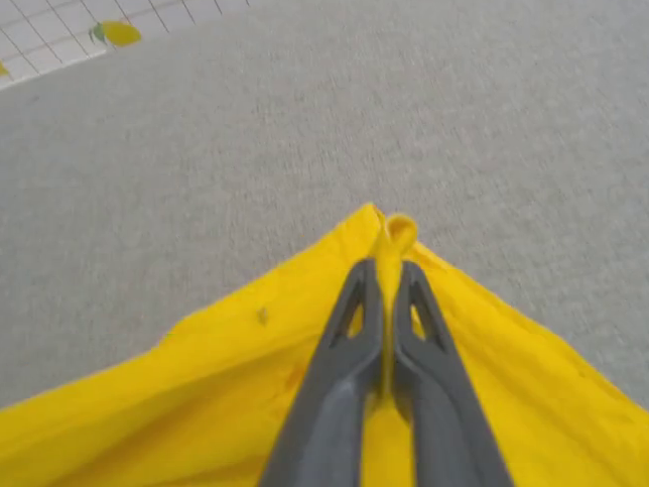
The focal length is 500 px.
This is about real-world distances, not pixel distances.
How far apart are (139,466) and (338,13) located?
0.271 metres

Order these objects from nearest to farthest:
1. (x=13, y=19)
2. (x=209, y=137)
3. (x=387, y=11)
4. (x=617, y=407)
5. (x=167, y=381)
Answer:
(x=617, y=407) < (x=167, y=381) < (x=209, y=137) < (x=387, y=11) < (x=13, y=19)

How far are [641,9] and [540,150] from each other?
0.113 m

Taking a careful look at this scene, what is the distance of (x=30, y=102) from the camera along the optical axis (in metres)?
0.353

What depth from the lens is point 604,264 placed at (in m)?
0.161

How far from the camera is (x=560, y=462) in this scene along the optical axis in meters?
0.130

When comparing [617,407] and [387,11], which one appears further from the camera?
[387,11]

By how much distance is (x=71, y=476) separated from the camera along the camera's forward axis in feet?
0.514

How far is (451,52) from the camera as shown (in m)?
0.248

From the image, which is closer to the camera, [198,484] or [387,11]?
[198,484]

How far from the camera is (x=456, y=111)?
0.221 meters

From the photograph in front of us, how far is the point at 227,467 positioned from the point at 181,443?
0.016 metres

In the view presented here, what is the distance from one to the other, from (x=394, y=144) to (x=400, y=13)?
11.6cm

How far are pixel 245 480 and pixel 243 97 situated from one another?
7.79 inches

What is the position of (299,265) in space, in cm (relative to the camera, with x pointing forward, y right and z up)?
(18.4, -0.9, -0.8)

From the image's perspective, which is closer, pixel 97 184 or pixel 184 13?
pixel 97 184

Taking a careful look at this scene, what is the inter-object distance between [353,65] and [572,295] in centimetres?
17.0

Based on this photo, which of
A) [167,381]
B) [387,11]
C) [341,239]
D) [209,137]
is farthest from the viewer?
[387,11]

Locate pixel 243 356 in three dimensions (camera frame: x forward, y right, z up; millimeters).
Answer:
(157, -24, -35)

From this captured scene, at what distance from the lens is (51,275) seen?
23.3 cm

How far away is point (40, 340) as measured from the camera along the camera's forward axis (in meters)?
0.212

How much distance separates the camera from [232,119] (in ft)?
0.873

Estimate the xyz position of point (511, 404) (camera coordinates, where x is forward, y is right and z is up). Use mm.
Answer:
(140, 54, -47)
